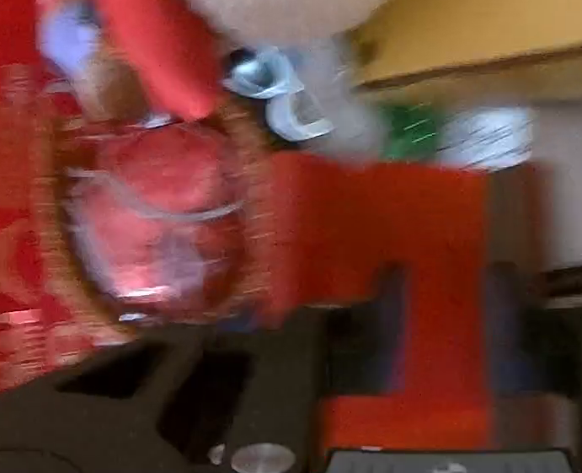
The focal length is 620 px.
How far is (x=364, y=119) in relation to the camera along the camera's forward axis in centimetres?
17.0

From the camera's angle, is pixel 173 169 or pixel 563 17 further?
pixel 173 169

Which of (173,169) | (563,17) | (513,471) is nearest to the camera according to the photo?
(513,471)

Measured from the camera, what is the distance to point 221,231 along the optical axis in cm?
23.4

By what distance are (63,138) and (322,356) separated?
8.86 inches

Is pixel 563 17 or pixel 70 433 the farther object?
pixel 563 17

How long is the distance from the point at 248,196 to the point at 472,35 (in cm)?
12.8

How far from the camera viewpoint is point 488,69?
120 millimetres

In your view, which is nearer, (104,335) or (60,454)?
(60,454)

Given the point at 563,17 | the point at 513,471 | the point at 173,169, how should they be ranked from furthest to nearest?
1. the point at 173,169
2. the point at 563,17
3. the point at 513,471

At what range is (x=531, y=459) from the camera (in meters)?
0.059

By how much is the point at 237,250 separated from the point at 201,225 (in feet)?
0.053

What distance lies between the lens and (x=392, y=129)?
0.607ft

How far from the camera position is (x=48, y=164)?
0.877 feet

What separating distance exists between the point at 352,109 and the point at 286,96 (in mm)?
28

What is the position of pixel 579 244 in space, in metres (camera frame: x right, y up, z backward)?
(0.080, -0.004, -0.164)

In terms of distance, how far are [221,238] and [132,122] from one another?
0.104 metres

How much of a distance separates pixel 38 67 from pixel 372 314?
0.313 metres

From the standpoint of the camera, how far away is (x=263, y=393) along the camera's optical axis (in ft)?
0.249

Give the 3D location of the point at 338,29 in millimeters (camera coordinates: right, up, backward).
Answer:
(9, 42, -126)

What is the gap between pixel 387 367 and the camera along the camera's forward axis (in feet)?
0.330

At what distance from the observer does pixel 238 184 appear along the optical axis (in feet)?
0.770

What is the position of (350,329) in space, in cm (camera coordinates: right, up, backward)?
(0.9, -1.5, -10.0)
